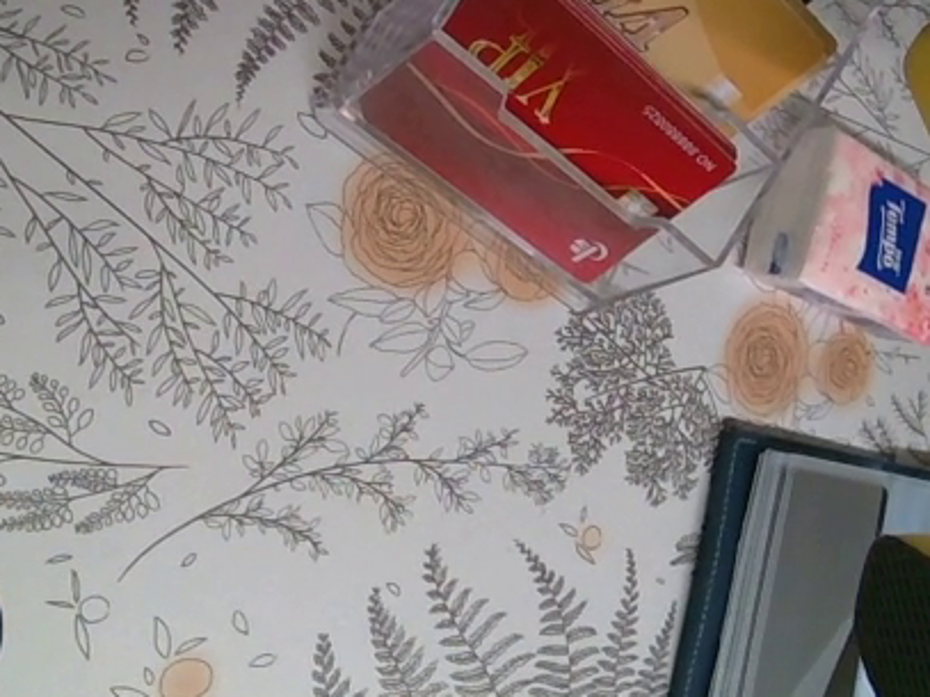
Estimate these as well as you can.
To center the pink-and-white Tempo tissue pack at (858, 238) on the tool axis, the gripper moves 5.6 inches to the right and 1.9 inches down.
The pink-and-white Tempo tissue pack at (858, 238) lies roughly 9.6 inches from the fingertips.
